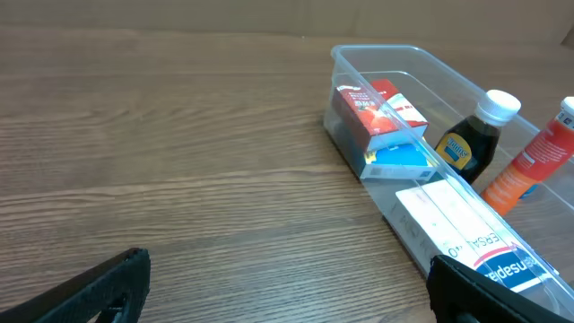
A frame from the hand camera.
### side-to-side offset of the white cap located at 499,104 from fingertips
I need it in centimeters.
Right: 18.4 cm

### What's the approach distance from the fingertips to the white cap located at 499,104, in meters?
0.177 m

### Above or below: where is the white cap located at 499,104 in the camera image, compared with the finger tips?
Above

